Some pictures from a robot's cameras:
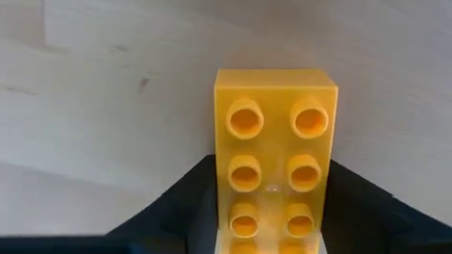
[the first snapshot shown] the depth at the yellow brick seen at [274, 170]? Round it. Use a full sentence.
The yellow brick seen at [274, 170] has a depth from the camera of 8 cm.
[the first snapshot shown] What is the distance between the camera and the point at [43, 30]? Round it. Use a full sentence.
The z-distance from the camera to the point at [43, 30] is 8 cm.
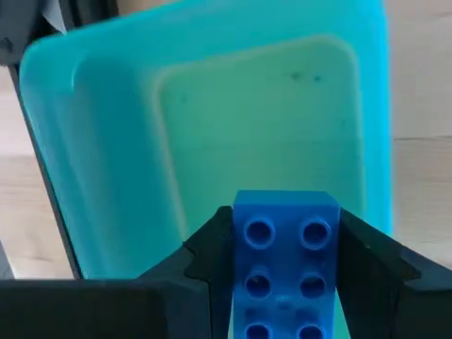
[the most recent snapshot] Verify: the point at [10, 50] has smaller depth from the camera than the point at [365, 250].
No.
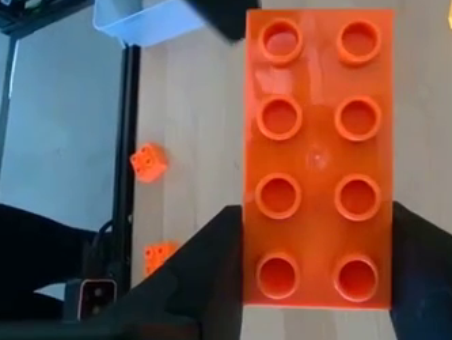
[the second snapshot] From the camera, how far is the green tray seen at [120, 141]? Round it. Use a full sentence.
Relative to the camera, the green tray seen at [120, 141] sits at a depth of 17 cm.
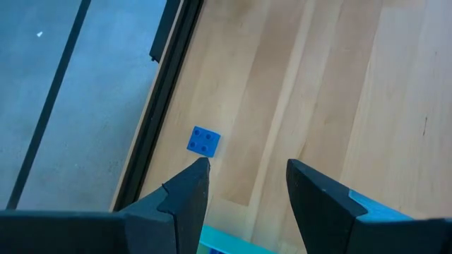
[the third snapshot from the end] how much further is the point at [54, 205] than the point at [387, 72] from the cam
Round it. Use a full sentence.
From the camera, the point at [54, 205] is more distant than the point at [387, 72] by 11 cm.
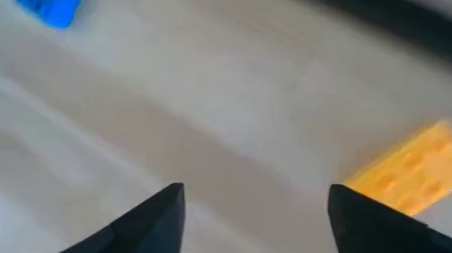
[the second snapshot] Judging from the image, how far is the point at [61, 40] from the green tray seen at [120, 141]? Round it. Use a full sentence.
The real-world distance between the point at [61, 40] and the green tray seen at [120, 141] is approximately 5 cm.
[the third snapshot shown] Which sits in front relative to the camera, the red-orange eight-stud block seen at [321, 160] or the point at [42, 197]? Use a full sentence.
Looking at the red-orange eight-stud block seen at [321, 160] and the point at [42, 197], the camera sits closer to the red-orange eight-stud block seen at [321, 160].
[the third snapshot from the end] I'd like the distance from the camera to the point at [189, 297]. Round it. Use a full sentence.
The distance from the camera to the point at [189, 297] comes out to 6 cm.
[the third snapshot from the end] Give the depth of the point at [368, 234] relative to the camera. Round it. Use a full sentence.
The point at [368, 234] lies at roughly 9 cm from the camera.
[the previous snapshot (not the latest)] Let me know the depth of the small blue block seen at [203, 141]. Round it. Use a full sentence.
The small blue block seen at [203, 141] lies at roughly 29 cm from the camera.
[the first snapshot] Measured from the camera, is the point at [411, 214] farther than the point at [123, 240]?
Yes.
